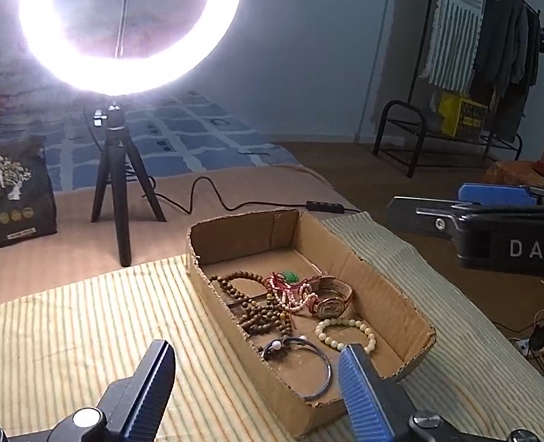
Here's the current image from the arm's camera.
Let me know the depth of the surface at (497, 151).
The camera is separated from the surface at (497, 151) by 275.4 cm.
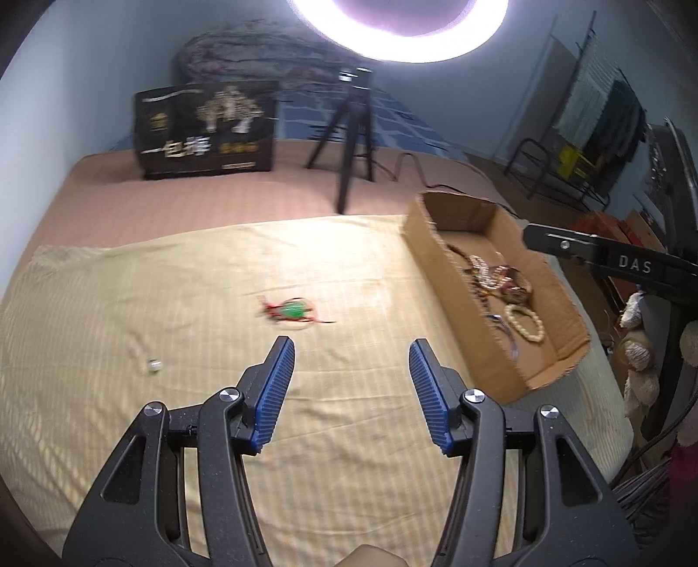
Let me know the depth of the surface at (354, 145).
The camera is separated from the surface at (354, 145) by 32.7 cm.
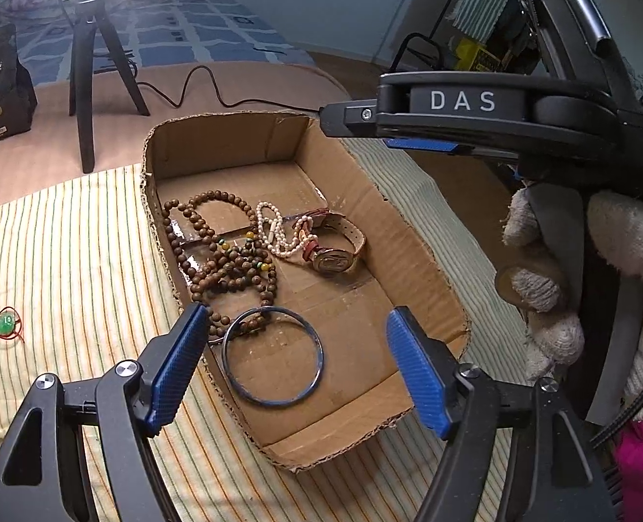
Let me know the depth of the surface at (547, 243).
The camera is separated from the surface at (547, 243) by 9.2 cm.
